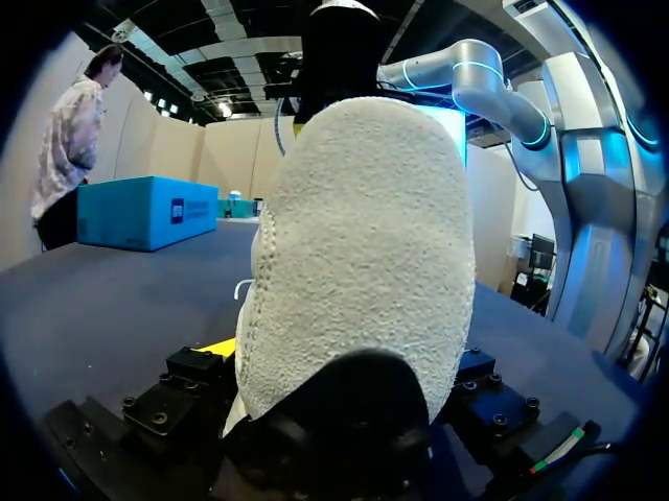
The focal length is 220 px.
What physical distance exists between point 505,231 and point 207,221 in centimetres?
302.8

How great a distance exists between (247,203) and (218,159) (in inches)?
43.27

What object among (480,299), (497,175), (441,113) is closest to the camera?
(480,299)

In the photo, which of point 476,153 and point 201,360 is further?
point 476,153

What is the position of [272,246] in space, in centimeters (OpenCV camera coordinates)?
(-1.5, -0.2, 5.2)

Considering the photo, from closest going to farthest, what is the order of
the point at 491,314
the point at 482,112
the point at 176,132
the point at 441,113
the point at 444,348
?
1. the point at 444,348
2. the point at 491,314
3. the point at 482,112
4. the point at 441,113
5. the point at 176,132

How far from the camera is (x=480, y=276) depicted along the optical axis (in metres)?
2.277

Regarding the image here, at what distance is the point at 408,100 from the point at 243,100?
5832mm

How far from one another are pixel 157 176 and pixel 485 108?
0.661m

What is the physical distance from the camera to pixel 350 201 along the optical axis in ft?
0.167

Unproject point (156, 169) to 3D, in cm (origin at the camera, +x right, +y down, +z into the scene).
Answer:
(-190.8, -93.5, 169.3)

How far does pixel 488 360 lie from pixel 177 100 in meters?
5.999

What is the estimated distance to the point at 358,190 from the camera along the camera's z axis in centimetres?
5.1

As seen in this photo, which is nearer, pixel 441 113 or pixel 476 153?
pixel 441 113

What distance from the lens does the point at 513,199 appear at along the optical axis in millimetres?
2075

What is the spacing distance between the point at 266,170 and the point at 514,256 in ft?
10.611

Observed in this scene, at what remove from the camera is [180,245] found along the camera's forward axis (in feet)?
1.257

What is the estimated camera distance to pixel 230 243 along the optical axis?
46.7 centimetres

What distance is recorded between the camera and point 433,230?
0.168ft

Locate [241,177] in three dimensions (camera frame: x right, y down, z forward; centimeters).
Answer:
(-103.7, -89.4, 228.1)

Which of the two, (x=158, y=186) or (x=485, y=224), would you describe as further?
(x=485, y=224)

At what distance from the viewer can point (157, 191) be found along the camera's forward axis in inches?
11.83

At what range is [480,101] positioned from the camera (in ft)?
0.948
